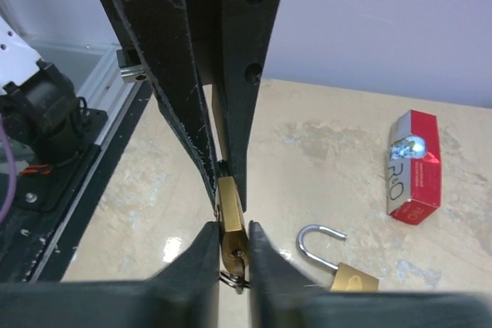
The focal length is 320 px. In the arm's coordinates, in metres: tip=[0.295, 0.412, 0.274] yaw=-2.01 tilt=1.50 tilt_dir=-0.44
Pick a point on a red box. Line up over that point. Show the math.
Red box: at (414, 154)
Where the gripper would land: (234, 228)
Offset right in the image ~ 0.268 m
Offset up in the image ~ 0.242 m
Image right, in the arm's axes = (cos(yaw), sin(yaw)) = (cos(-2.01), sin(-2.01)) = (-0.425, -0.905)
Image up, in the arm's axes = (-sin(yaw), cos(yaw)) = (0.905, -0.425)
Move = offset right * image right + offset up * image up = 0.268 * (-0.425, -0.905) + 0.242 * (0.905, -0.425) = (0.105, -0.345) m
Target = tip + move = (0.295, 0.412) + (0.105, -0.345) = (0.400, 0.067) m
Length of the move = sqrt(0.105**2 + (-0.345)**2) = 0.361 m
Lined up before the move (within 0.02 m)? 0.361 >= 0.02, so no
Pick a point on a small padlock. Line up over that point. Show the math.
Small padlock: at (349, 279)
Where the gripper would land: (234, 228)
Offset right in the image ~ 0.145 m
Offset up in the image ~ 0.065 m (as if seen from straight overhead; perspective puts the point's pixel below the landing spot)
Image right, in the arm's axes = (cos(yaw), sin(yaw)) = (cos(-2.01), sin(-2.01)) = (-0.425, -0.905)
Image up, in the arm's axes = (-sin(yaw), cos(yaw)) = (0.905, -0.425)
Move = offset right * image right + offset up * image up = 0.145 * (-0.425, -0.905) + 0.065 * (0.905, -0.425) = (-0.003, -0.159) m
Target = tip + move = (0.295, 0.412) + (-0.003, -0.159) = (0.292, 0.253) m
Length of the move = sqrt((-0.003)**2 + (-0.159)**2) = 0.159 m
Lined up before the move (within 0.02 m)? 0.159 >= 0.02, so no
